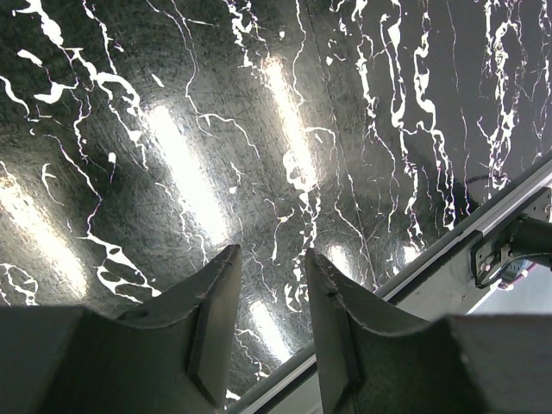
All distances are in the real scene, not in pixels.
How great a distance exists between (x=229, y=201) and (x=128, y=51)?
0.12 m

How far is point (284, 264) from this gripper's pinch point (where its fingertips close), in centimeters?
17.0

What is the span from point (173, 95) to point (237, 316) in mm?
194

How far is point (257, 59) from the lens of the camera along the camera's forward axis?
0.25 metres

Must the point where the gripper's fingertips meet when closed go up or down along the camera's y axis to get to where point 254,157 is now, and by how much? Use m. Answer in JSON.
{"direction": "up", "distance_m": 0.062}

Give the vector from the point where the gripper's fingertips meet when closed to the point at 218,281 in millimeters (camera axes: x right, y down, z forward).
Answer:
(-15, 2, -51)

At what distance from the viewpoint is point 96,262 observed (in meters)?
0.23

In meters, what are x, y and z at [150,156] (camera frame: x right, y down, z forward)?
(-0.088, -0.037, 0.233)

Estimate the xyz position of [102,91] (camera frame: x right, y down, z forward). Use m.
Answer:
(-0.110, -0.074, 0.209)

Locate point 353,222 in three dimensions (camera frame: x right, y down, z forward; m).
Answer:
(0.078, 0.012, 0.346)

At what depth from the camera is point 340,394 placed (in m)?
0.07

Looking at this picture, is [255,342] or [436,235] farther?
[436,235]

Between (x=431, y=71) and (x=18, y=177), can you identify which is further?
(x=431, y=71)

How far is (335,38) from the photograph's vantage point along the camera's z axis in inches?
11.07

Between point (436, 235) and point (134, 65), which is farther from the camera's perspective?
point (436, 235)

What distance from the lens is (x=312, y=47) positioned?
10.73 inches

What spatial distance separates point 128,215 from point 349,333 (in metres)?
0.21

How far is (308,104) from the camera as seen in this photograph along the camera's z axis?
0.935ft

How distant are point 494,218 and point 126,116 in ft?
1.65

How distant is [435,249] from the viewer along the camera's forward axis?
440 mm

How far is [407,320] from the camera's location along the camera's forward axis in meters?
0.07

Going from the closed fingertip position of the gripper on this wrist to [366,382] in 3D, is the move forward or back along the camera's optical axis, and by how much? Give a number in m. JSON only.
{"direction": "back", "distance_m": 0.090}

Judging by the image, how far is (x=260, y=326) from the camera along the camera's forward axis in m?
0.32

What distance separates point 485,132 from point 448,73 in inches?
4.32

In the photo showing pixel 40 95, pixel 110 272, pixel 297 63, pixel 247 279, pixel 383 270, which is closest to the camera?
pixel 40 95

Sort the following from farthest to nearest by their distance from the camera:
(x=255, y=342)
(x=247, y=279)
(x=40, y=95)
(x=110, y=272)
(x=255, y=342)
(x=247, y=279)
(x=110, y=272)
(x=40, y=95)

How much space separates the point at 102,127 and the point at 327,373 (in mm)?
201
